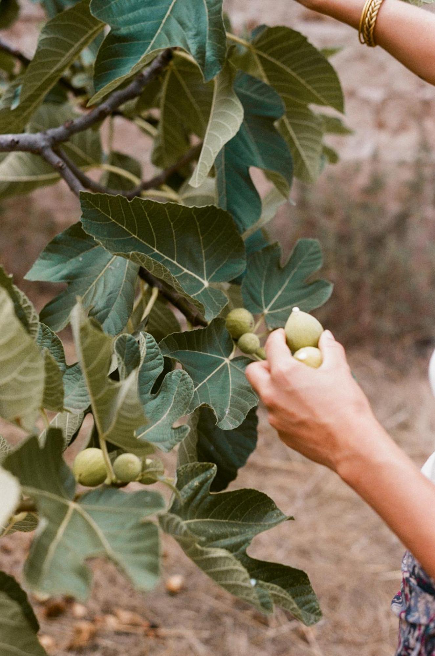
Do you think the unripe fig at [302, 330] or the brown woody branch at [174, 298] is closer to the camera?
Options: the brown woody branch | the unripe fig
the unripe fig
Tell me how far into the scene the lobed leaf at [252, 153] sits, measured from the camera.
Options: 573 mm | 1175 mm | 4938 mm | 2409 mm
1175 mm
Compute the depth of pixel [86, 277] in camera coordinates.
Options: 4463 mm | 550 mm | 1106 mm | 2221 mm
1106 mm
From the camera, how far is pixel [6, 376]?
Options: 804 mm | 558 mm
804 mm
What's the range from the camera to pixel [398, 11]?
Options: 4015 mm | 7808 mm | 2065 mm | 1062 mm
1062 mm
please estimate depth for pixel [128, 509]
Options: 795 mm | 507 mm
795 mm
